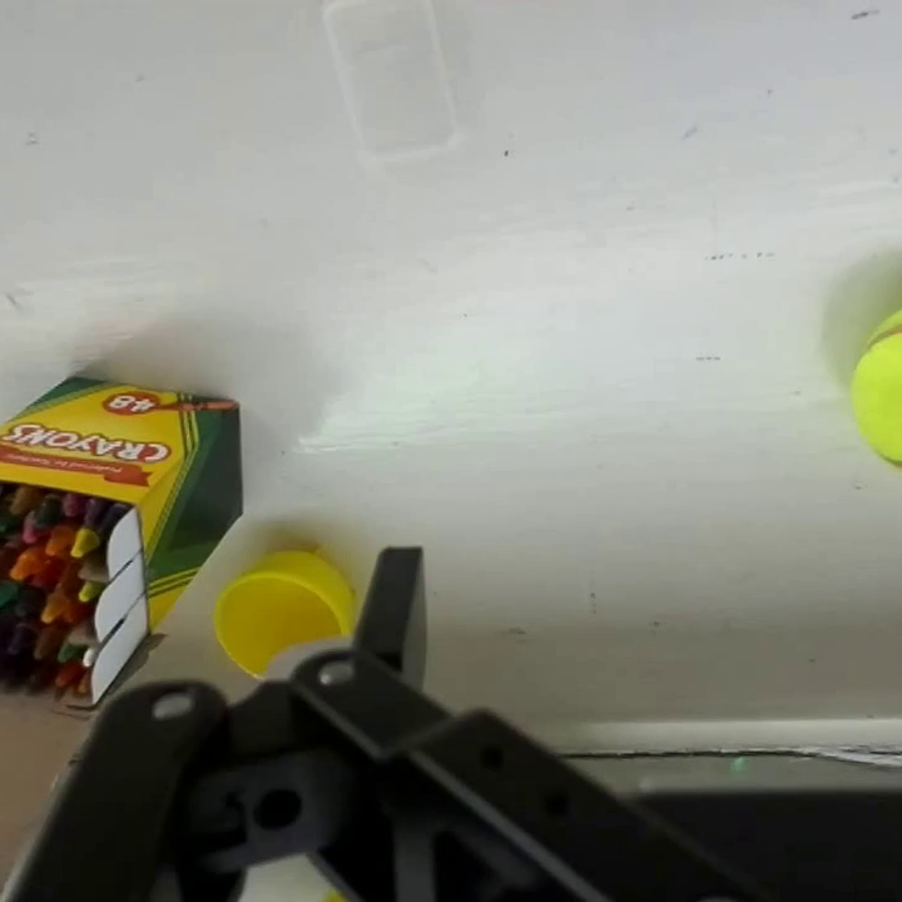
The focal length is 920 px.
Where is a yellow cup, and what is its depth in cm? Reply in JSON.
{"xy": [283, 606], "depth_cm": 39.5}
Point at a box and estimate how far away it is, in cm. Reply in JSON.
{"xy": [84, 440], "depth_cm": 32.9}
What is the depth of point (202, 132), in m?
0.33
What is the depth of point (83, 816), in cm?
9.0
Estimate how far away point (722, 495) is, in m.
0.37
